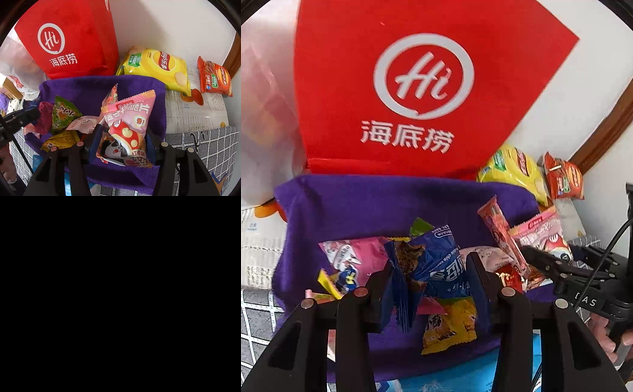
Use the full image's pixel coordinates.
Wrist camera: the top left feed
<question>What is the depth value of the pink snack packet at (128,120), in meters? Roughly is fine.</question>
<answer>Somewhere near 0.09 meters.</answer>
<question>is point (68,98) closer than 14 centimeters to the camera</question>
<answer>no</answer>
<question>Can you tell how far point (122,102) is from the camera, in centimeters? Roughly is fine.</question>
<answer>Estimated at 11 centimeters.</answer>
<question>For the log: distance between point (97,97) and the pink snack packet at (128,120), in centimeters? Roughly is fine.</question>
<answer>That's roughly 13 centimeters.</answer>
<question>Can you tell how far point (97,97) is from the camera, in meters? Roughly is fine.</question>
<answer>Somewhere near 0.21 meters.</answer>
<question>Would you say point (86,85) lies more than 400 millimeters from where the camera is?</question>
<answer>no</answer>
